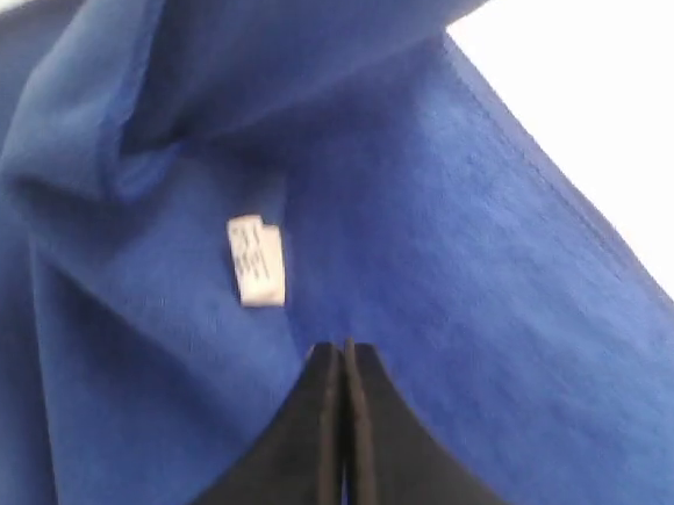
Looking through the camera, the spot at pixel (603, 15) is about 13.8 in away.
Measured from the camera, the spot at pixel (525, 51) is 12.4 in away.
Between the spot at pixel (366, 427) and the spot at pixel (612, 100), the nearer to the camera turns out to be the spot at pixel (366, 427).
The distance between the lens and the spot at pixel (600, 16) is 13.7 in.
